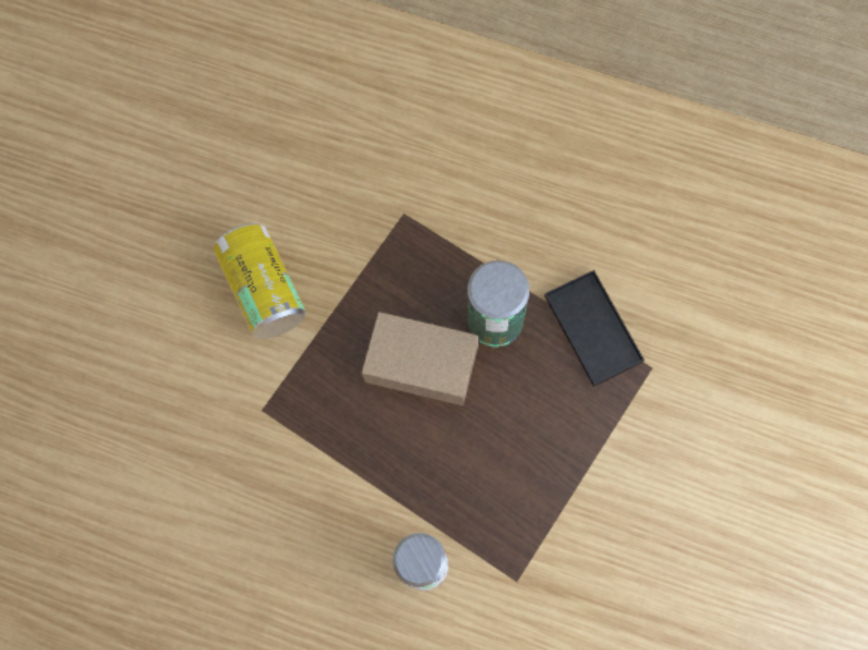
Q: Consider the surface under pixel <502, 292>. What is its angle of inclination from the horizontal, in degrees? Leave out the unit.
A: 0
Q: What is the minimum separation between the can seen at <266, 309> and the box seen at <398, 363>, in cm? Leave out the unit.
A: 8.4
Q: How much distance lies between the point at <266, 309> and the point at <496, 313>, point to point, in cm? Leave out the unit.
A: 26.3
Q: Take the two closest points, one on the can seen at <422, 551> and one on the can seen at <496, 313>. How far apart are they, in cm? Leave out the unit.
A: 23.6
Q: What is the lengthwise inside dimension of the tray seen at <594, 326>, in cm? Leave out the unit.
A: 12.0
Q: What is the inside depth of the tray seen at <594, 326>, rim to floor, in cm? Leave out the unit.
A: 1.1
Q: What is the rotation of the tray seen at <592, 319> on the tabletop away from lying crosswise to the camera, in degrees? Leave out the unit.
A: 64
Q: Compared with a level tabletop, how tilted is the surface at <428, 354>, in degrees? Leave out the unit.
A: 0
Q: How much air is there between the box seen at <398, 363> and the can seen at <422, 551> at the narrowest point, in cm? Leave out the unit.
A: 16.0
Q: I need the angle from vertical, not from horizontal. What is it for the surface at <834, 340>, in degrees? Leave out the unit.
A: 90
